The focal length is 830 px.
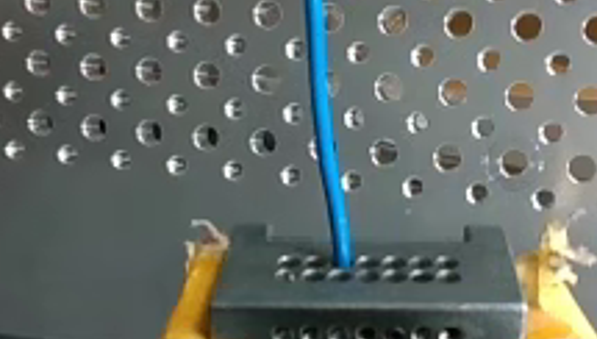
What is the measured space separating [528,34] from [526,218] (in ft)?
0.18

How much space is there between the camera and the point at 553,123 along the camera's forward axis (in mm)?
243

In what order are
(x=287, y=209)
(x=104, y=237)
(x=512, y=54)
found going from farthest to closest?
(x=104, y=237)
(x=287, y=209)
(x=512, y=54)

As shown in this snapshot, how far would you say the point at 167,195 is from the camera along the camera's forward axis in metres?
0.28

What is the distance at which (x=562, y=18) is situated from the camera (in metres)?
0.24

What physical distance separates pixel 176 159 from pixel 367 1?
8.3 centimetres

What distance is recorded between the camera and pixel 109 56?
0.923 ft

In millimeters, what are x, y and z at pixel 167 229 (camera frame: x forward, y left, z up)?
(283, 44, -20)

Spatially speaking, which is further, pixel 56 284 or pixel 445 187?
pixel 56 284

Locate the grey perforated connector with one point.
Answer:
(362, 298)

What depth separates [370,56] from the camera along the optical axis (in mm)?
255

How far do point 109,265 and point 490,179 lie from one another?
0.13 meters

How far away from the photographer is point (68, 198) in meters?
0.29

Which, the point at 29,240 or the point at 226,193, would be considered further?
the point at 29,240

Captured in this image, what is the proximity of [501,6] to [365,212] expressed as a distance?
7.4cm

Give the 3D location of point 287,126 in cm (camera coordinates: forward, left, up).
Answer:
(26.6, 0.3, 1.4)

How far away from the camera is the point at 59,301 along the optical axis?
29.9cm

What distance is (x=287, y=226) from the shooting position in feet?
0.89
